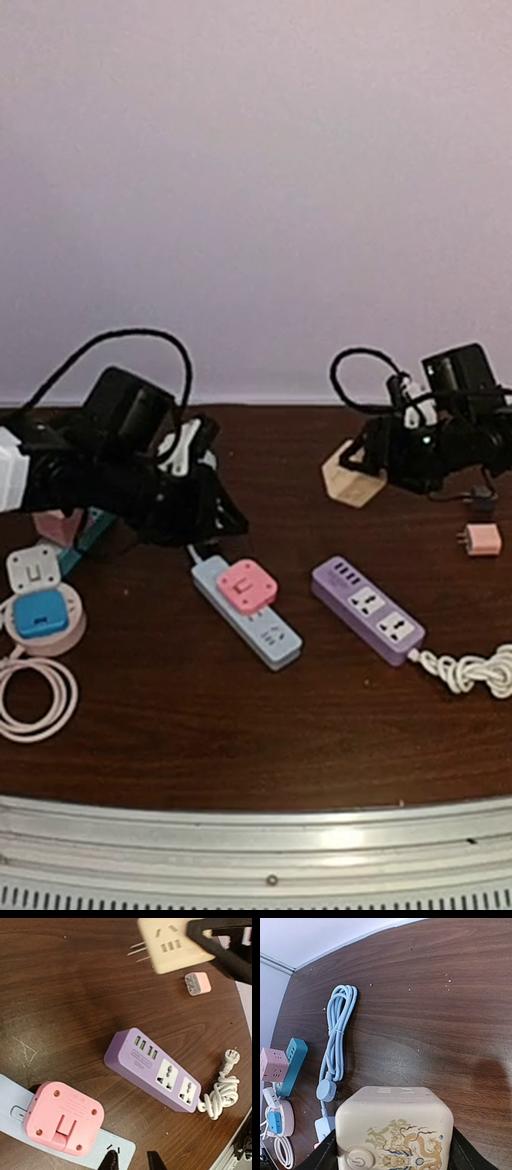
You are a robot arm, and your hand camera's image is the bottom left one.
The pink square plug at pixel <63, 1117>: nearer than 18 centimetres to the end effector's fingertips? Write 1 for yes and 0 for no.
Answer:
1
